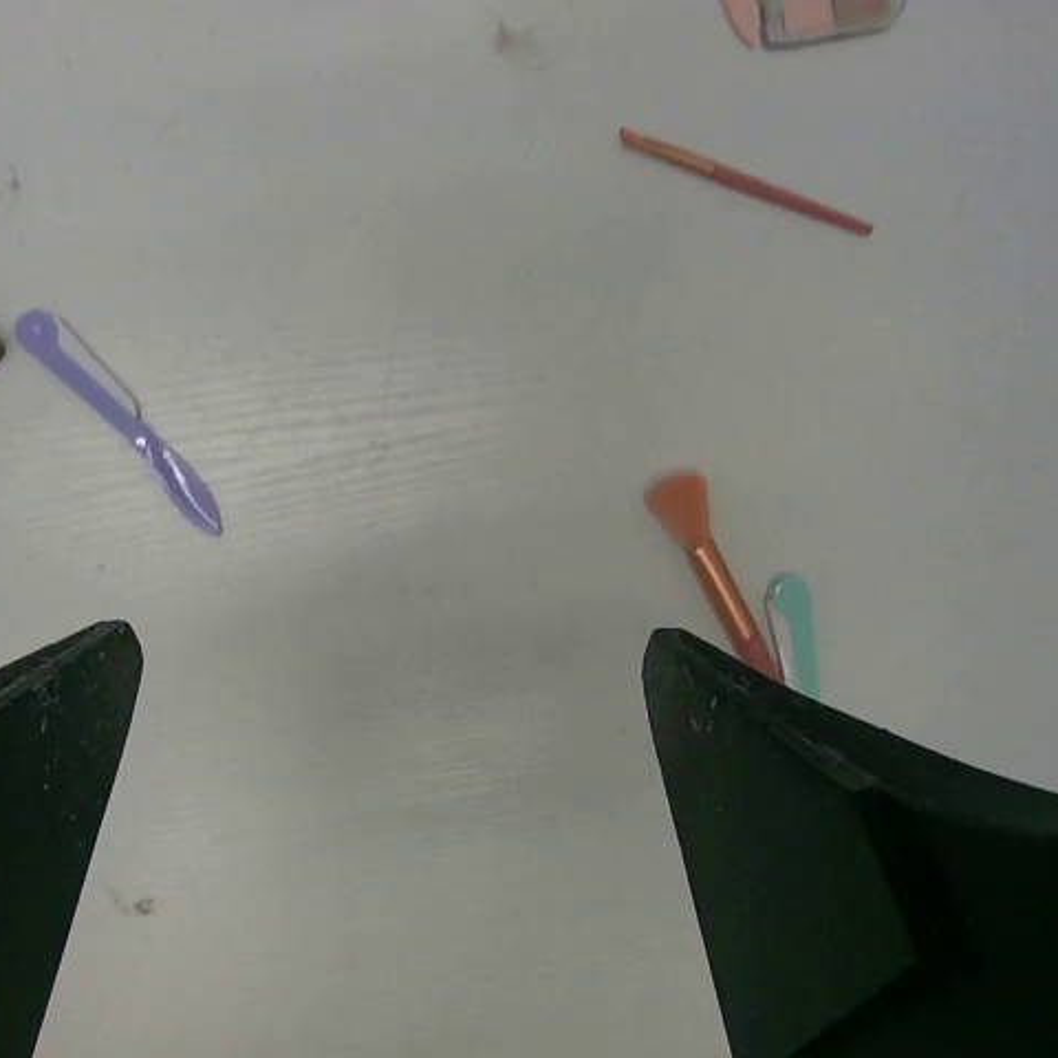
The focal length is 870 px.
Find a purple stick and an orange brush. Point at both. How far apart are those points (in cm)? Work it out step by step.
Purple stick: at (120, 419), depth ≈ 31.8 cm
Orange brush: at (708, 563), depth ≈ 32.7 cm
Gap in the image plane ≈ 22.7 cm
Depth gap = 32.7 - 31.8 = 0.9 cm
Total distance = sqrt(gap in the image plane^2 + depth gap^2) = sqrt(22.7^2 + 0.9^2) = 22.7 cm
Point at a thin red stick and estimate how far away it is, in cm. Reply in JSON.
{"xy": [746, 181], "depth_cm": 32.3}
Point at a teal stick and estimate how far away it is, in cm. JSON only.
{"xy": [792, 629], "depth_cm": 33.4}
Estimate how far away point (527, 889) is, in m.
0.333
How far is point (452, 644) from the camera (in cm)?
32.8
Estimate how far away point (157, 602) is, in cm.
32.1
